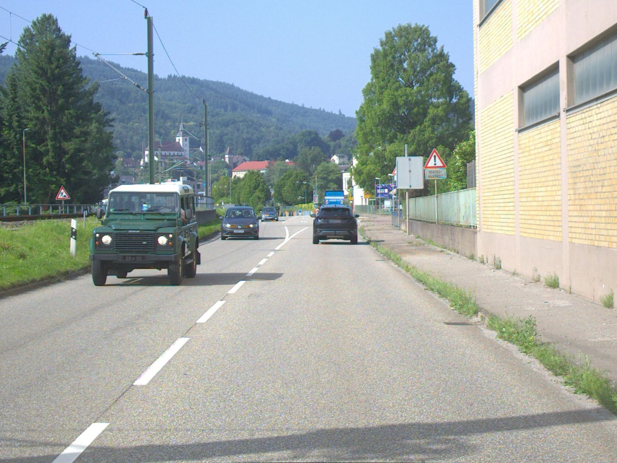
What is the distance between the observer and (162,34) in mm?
60494

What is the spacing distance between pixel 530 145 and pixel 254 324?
1099 cm

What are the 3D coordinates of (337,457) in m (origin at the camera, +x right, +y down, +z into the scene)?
(0.18, 1.38, 8.13)

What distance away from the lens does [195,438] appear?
878cm

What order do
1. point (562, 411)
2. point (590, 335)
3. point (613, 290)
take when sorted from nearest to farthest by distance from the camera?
point (562, 411), point (590, 335), point (613, 290)

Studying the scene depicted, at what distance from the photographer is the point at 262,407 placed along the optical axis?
10135mm

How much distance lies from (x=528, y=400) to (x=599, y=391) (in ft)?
1.96

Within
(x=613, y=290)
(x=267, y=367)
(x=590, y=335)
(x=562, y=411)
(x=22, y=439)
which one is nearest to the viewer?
(x=22, y=439)

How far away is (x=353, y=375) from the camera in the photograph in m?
12.0

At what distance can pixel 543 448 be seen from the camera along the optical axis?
8422mm

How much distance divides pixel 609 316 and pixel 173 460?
1006cm

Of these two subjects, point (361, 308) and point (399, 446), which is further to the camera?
point (361, 308)

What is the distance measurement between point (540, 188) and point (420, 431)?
54.4 feet

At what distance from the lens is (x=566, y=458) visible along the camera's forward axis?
26.8ft

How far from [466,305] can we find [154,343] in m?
6.42

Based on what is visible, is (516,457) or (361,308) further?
(361,308)

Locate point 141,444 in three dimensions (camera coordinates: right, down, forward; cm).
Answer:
(-107, 136, 850)

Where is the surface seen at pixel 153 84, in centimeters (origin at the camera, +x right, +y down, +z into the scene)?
(-708, -666, 6050)

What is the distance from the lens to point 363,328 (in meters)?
16.5

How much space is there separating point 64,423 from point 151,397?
119 centimetres

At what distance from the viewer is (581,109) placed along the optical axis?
67.4ft

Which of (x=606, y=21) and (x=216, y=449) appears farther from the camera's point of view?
(x=606, y=21)

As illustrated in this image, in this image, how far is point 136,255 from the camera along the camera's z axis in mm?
26073
